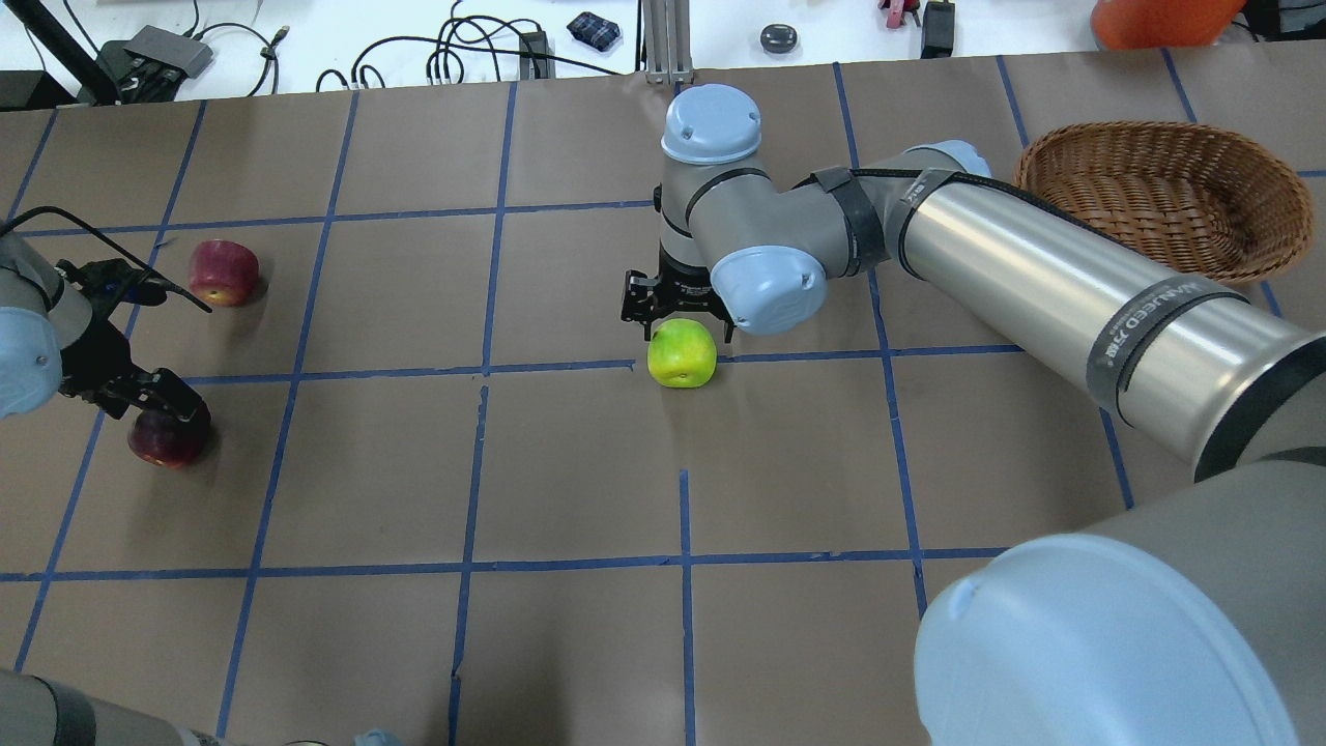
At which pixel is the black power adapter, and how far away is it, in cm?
(939, 18), 117.6 cm
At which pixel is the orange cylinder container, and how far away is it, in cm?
(1116, 25), 110.8 cm
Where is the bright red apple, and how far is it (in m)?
(223, 273), 0.903 m
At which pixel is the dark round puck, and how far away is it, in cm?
(778, 37), 117.5 cm
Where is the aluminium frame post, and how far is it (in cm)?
(667, 33), 99.1 cm
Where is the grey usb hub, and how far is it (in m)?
(151, 66), 1.223 m
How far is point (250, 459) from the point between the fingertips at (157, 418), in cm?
10.4
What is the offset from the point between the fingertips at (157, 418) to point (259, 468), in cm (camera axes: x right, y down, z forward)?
8.7, 6.3, 4.8
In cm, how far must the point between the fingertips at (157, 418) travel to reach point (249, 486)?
12.1
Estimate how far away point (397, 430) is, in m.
0.868
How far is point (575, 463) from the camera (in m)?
0.836
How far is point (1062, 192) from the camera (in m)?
0.940
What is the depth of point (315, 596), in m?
0.793
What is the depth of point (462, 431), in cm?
86.5
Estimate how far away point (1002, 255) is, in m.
0.426
